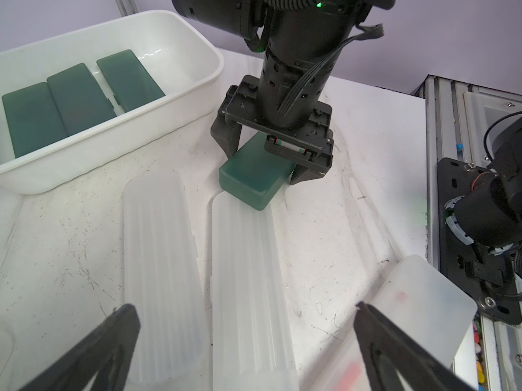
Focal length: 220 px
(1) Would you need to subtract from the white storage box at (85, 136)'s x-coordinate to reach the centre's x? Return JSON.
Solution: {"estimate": "no"}
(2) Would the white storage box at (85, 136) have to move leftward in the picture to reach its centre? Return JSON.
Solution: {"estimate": "no"}
